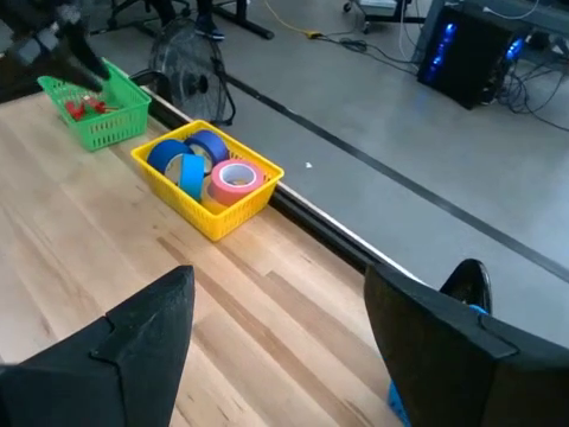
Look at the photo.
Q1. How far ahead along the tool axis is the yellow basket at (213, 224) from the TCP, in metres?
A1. ~0.279m

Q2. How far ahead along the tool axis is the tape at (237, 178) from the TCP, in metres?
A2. ~0.345m

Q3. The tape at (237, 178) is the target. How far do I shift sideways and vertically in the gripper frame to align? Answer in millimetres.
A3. 25mm left / 65mm down

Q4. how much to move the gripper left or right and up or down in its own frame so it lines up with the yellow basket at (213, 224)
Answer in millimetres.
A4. 48mm left / 97mm down

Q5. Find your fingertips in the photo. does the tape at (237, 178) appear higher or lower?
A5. higher

